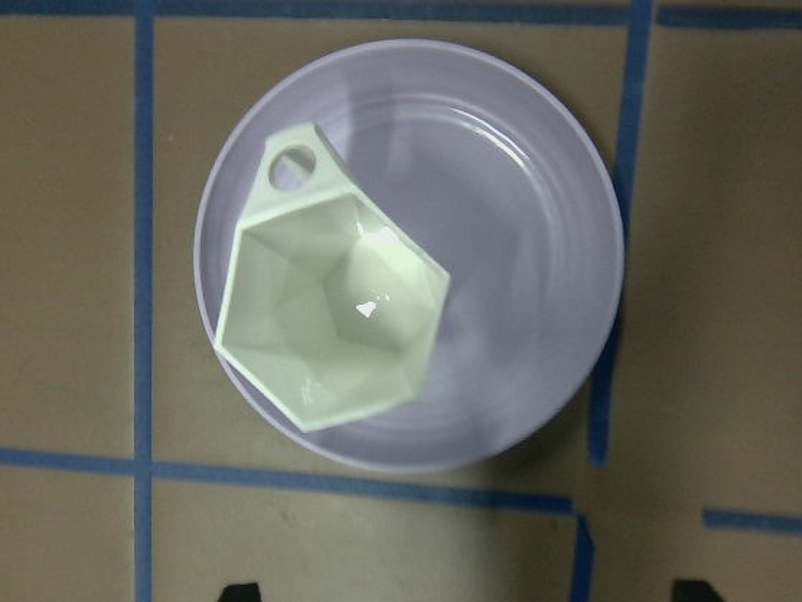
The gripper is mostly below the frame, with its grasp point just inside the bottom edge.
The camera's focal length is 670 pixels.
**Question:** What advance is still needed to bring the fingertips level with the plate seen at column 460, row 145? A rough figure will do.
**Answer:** About 17 cm.

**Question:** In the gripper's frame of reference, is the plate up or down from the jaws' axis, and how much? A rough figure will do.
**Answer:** Moving 14 cm up aligns it.

